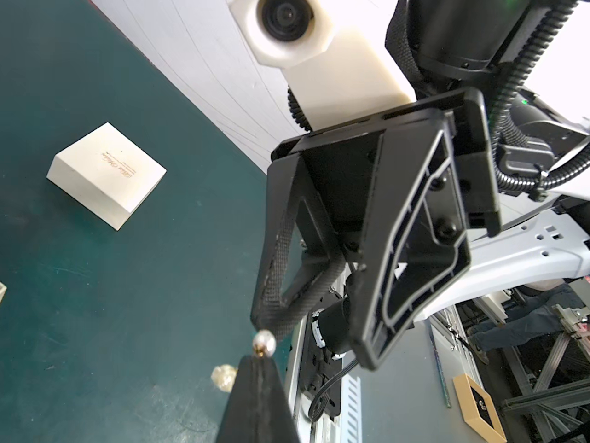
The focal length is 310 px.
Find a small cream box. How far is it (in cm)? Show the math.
Pixel: (103, 171)
Edges: (79, 202), (130, 140)
Apparent size = sqrt((130 - 79)^2 + (202 - 140)^2) = 80 px
Actual size ≈ 9.4 cm
Distance = focal length * actual size / apparent size = 310 * 9.4 / 80 = 36.4 cm
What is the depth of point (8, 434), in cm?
21.0
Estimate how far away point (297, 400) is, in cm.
38.3
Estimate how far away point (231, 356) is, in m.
0.354
